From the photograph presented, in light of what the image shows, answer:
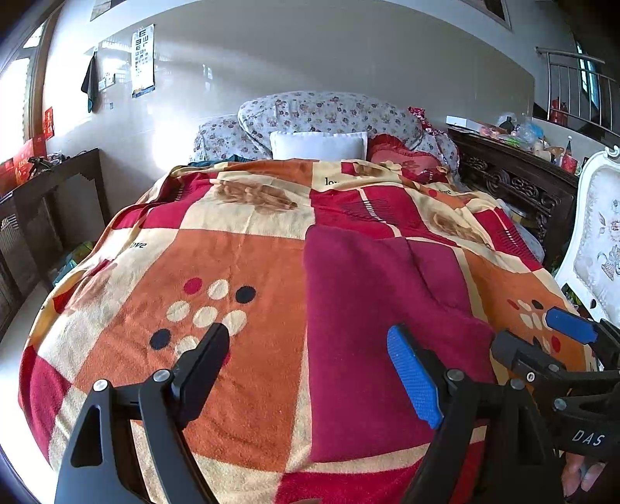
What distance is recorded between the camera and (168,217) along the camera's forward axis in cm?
42.0

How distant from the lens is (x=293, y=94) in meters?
0.906

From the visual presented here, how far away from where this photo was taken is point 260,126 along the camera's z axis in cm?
92.2

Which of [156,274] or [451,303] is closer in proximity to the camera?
[451,303]

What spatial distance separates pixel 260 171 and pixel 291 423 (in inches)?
23.63

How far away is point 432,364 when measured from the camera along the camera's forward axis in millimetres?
77

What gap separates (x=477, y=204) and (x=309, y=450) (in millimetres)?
782

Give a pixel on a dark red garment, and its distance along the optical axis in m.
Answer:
(372, 310), 0.210 m

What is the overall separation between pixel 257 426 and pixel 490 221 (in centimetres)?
74.7

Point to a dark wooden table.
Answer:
(35, 209)

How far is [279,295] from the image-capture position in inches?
12.27

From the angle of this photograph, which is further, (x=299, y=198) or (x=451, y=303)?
(x=299, y=198)

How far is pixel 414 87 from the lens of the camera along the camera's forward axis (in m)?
1.071

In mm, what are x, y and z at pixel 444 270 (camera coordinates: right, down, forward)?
(147, 11, 228)

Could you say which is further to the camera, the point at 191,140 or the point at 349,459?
the point at 191,140

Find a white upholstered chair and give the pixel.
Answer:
(597, 240)

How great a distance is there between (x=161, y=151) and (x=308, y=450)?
63.95 inches

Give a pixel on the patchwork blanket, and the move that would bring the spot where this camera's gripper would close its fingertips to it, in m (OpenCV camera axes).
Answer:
[240, 264], offset (-0.104, -0.030, 0.225)

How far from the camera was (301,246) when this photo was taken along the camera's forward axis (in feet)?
1.240

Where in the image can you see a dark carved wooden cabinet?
[515, 182]

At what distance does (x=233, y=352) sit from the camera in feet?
0.775

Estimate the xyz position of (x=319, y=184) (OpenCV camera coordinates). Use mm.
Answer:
(31, -209, 626)
